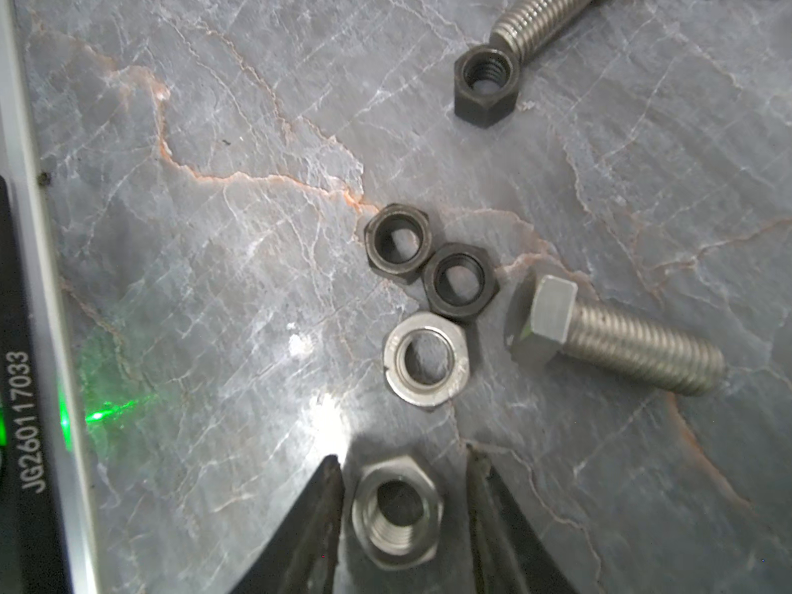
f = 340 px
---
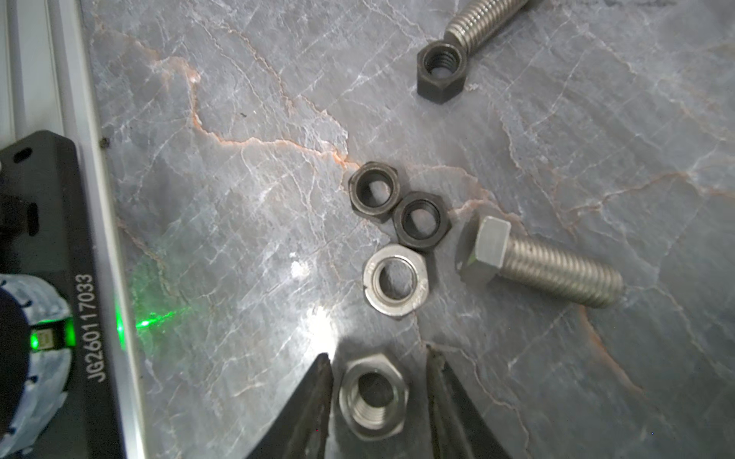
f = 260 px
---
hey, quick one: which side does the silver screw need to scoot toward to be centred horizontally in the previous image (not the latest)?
left
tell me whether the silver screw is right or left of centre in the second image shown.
right
